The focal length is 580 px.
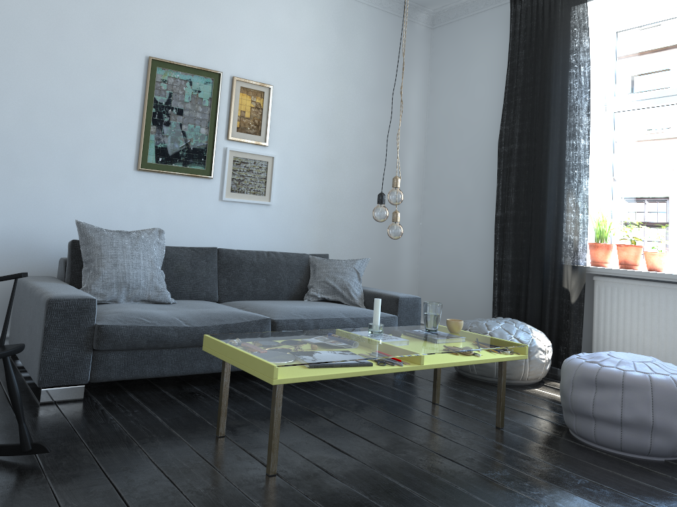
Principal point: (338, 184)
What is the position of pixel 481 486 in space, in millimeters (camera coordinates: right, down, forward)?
(513, 1085, 2088)

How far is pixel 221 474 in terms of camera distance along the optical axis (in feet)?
6.67

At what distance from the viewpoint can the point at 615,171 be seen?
4615mm

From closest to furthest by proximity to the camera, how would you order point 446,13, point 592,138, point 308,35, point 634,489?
point 634,489 → point 592,138 → point 308,35 → point 446,13

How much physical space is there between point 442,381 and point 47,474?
7.75 feet

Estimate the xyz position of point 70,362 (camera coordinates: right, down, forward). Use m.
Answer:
(-1.24, 0.83, 2.70)

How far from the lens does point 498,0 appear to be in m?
5.13

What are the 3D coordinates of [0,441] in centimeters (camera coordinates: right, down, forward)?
(-126, 96, 217)

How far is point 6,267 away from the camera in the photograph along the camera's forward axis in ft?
11.7

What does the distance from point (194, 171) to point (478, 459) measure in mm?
2801

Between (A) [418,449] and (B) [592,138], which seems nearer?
(A) [418,449]

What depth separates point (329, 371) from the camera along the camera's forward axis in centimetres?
215

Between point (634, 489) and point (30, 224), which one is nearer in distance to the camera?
point (634, 489)

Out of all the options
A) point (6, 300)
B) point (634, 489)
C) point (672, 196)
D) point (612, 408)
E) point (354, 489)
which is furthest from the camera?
point (672, 196)

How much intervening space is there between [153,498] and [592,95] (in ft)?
13.8

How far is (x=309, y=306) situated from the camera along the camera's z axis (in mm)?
3713

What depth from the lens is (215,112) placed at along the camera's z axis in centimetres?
440

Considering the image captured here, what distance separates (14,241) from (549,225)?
3.63 m

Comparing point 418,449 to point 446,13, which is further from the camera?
point 446,13

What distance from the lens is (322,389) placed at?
3.25 m

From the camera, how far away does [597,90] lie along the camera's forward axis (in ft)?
15.4

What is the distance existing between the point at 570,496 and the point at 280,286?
2.48 m

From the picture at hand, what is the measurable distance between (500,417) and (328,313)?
121cm
